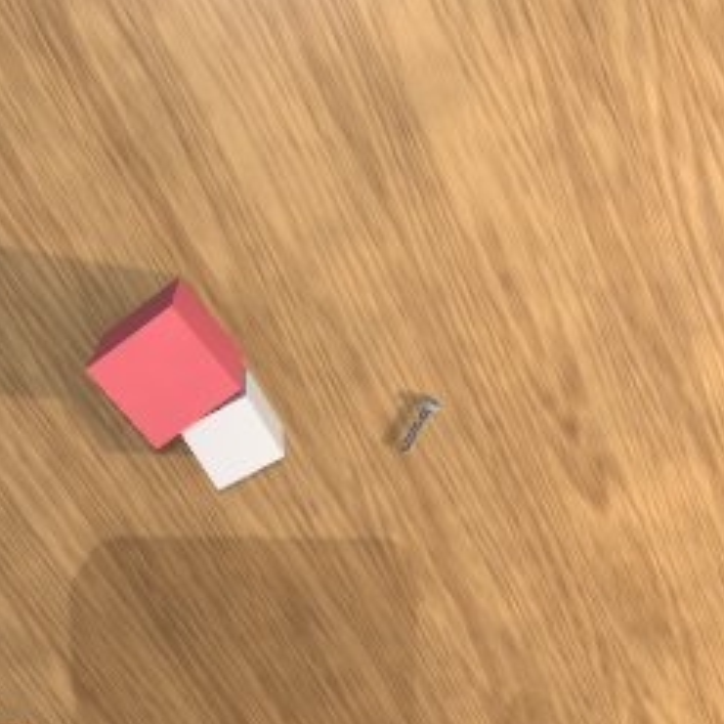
(1) The cube at (235,435) is how far from the bolt at (423,414)? [centimetres]
Solution: 8.5 centimetres
(2) what depth is the bolt at (423,414) at
[centimetres]
Solution: 41.1 centimetres
(3) the depth at the spot at pixel (370,405)? [centimetres]
Solution: 41.3 centimetres
(4) Do you think the block at (168,364) or the spot at pixel (643,619) is closer to the camera?
Solution: the block at (168,364)
(5) Which is further into the scene, the spot at pixel (162,397) or the spot at pixel (511,364)?
Solution: the spot at pixel (511,364)
(6) For this image, is the cube at (235,435) less than 30 centimetres away from the camera? Return a boolean.
Solution: false
(7) How far off is the spot at pixel (385,86) from whoever took this picture? [centimetres]
Solution: 36.7 centimetres
(8) Can you measure the spot at pixel (385,86) to the block at (168,364)? [centimetres]
Solution: 13.7 centimetres
